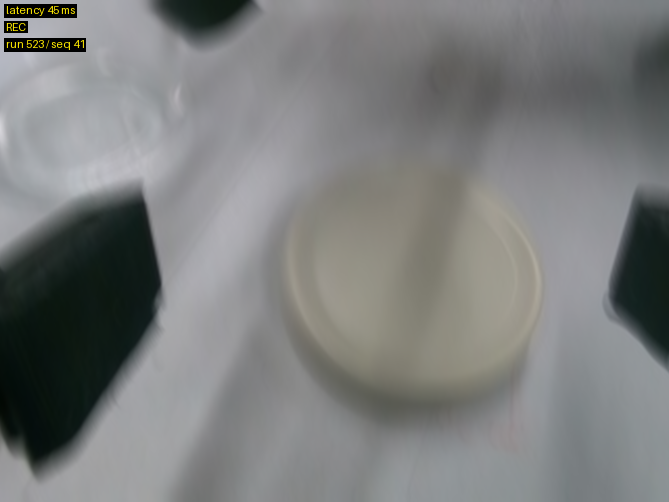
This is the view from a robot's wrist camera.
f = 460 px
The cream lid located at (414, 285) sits 13.7 centimetres from the camera.
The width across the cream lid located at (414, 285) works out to 8.1 centimetres.
